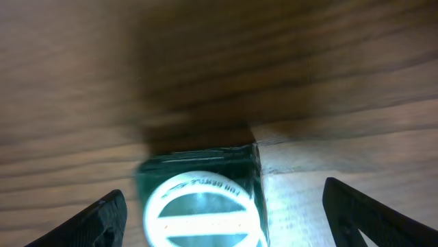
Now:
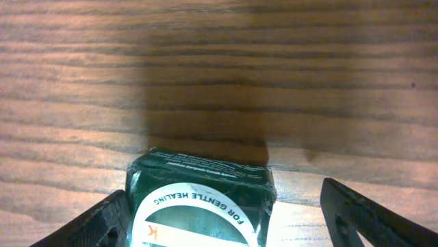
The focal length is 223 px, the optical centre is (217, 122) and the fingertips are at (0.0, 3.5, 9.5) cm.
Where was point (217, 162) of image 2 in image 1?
[207, 150]
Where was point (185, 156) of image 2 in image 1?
[180, 153]
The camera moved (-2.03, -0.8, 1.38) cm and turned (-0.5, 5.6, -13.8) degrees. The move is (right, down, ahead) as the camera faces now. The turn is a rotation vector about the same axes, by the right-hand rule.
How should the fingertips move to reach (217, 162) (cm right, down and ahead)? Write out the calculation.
Match in image 1: (207, 150)
Lens distortion: small
Without the rotation = (207, 150) rotated by (0.5, -5.6, 13.8) degrees = (179, 142)
Shift in x = 179 − 217 = -38 px
Pixels from centre = 179 − 217 = -38 px
Depth = (focal length × move right − pixels from centre × move ahead) / shift = (223 × (-2.03) − (-38) × 1.38) / (-38) = (-452.69 − (-52.44)) / (-38) = -400.25 / (-38) = 10.5 cm
Right of the camera = (x − centre x) × depth / focal length = (217 − 217) × 10.5 / 223 = 0.0 cm
Down from the camera = (y − centre y) × depth / focal length = (162 − 122) × 10.5 / 223 = 1.9 cm
From the fingertips = (right, down, depth) − fingertips = (0.0, 1.9, 10.5) − (0.0, 3.5, 9.5) = (0.0, -1.6, 1.0) cm
Would the fingertips close on that exact spot? no
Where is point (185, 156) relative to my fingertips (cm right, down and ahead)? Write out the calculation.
Match in image 1: (180, 153)
Lens distortion: small
Without the rotation = (180, 153) rotated by (0.5, -5.6, 13.8) degrees = (151, 139)
Shift in x = 151 − 185 = -34 px
Pixels from centre = 151 − 217 = -66 px
Depth = (focal length × move right − pixels from centre × move ahead) / shift = (223 × (-2.03) − (-66) × 1.38) / (-34) = (-452.69 − (-91.08)) / (-34) = -361.61 / (-34) = 10.6 cm
Right of the camera = (x − centre x) × depth / focal length = (185 − 217) × 10.6 / 223 = -1.5 cm
Down from the camera = (y − centre y) × depth / focal length = (156 − 122) × 10.6 / 223 = 1.6 cm
From the fingertips = (right, down, depth) − fingertips = (-1.5, 1.6, 10.6) − (0.0, 3.5, 9.5) = (-1.5, -1.9, 1.1) cm
Would the fingertips close on that exact spot? no
